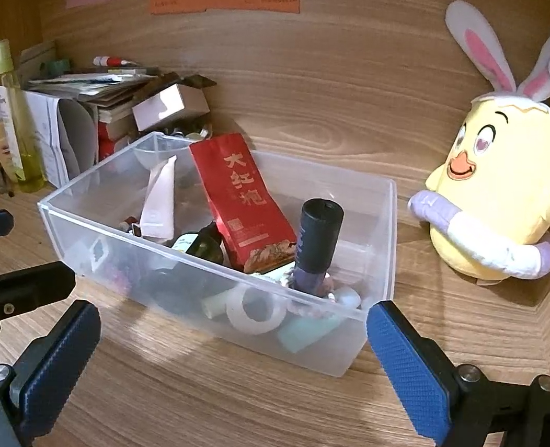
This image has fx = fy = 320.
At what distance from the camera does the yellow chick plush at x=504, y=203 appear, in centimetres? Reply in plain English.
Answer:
Looking through the camera, the yellow chick plush at x=504, y=203 is about 21.2 cm away.
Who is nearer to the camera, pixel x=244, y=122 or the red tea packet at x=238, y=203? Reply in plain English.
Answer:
Of pixel x=244, y=122 and the red tea packet at x=238, y=203, nearest the camera position is the red tea packet at x=238, y=203.
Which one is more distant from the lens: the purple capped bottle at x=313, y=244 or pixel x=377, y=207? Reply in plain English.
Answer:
Seen from the camera, of the purple capped bottle at x=313, y=244 and pixel x=377, y=207 the further one is pixel x=377, y=207.
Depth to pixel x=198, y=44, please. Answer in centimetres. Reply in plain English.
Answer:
The camera sees pixel x=198, y=44 at a depth of 37.0 cm.
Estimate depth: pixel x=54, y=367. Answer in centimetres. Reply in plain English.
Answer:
The z-distance from the camera to pixel x=54, y=367 is 6.5 cm.
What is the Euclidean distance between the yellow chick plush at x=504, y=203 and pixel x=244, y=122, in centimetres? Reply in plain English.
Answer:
Measured point to point, the yellow chick plush at x=504, y=203 and pixel x=244, y=122 are 32.7 cm apart.
